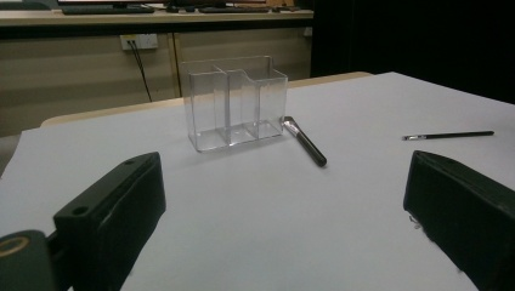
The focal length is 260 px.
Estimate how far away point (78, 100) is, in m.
1.303
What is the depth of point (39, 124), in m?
1.261
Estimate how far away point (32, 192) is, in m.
0.266
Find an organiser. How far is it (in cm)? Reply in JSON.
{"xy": [233, 87], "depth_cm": 31.3}
